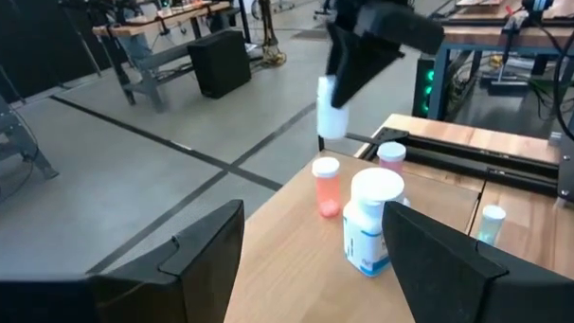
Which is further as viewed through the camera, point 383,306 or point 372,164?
point 372,164

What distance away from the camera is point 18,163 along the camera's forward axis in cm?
273.2

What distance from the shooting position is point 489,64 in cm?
225.3

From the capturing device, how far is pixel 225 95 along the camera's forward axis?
342.1 cm

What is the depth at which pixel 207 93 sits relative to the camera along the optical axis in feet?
11.255

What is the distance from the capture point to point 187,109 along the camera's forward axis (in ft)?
10.606

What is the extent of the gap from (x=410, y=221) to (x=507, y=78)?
8.416 feet

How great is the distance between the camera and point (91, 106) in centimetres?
372.7

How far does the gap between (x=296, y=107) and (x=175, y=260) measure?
2891mm

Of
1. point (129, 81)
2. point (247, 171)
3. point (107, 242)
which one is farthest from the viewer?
point (129, 81)

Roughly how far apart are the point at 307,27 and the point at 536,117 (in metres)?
4.217

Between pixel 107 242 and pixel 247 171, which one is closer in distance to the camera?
pixel 107 242

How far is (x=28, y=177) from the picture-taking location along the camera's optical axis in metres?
2.508

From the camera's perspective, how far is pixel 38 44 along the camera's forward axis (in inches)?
162.30

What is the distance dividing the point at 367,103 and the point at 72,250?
2397 mm

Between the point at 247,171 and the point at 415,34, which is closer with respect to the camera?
the point at 415,34

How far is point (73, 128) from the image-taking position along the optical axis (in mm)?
3241

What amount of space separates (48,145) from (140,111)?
0.902 meters

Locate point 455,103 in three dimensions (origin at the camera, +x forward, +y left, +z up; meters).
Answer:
(1.964, -1.091, 0.375)

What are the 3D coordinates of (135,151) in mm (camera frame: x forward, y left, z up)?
(2633, 1292, 89)

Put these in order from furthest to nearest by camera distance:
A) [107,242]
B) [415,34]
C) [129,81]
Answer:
1. [129,81]
2. [107,242]
3. [415,34]

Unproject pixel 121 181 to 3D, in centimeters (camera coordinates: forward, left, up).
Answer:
(228.2, 122.6, -14.8)

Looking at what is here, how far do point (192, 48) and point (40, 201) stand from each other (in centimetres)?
192.7
